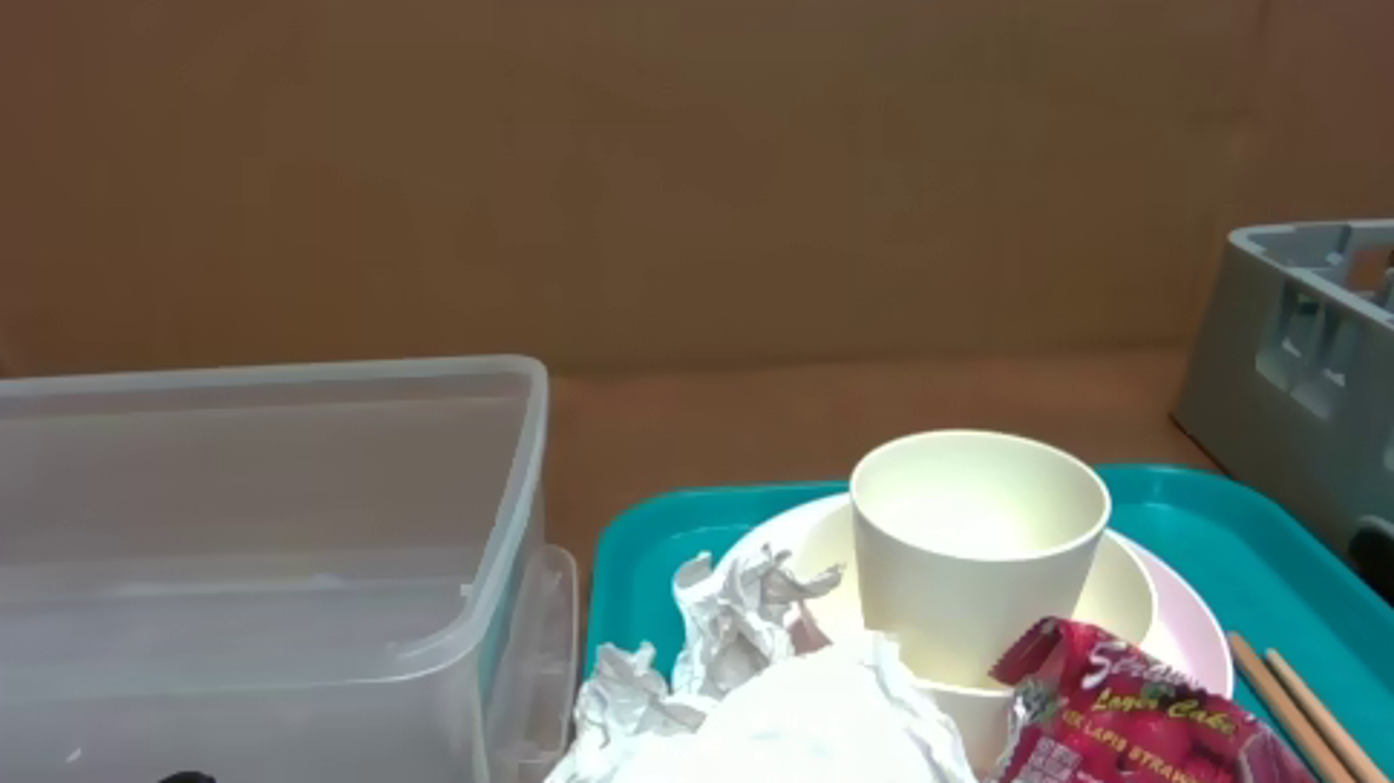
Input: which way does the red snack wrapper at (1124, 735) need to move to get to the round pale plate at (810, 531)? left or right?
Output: left
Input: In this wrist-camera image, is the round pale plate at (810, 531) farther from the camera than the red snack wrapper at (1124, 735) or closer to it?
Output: farther
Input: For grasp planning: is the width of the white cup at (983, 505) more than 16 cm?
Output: no
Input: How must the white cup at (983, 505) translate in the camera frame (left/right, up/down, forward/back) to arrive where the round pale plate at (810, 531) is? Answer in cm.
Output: left 4.3 cm; down 1.2 cm; forward 9.9 cm
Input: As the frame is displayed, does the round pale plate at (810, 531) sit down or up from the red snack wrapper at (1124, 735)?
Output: up
